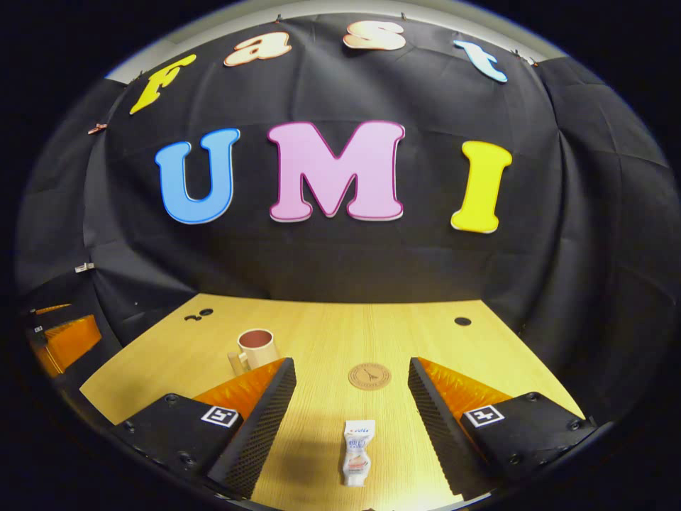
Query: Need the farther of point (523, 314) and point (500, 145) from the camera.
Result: Point (523, 314)
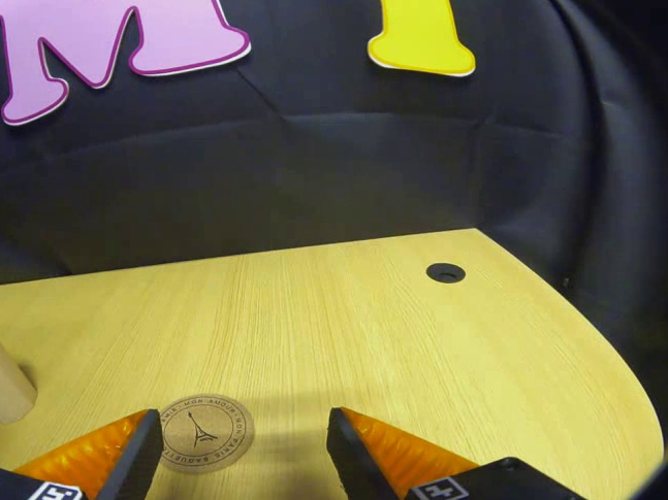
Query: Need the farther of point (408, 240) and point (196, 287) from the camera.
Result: Point (408, 240)
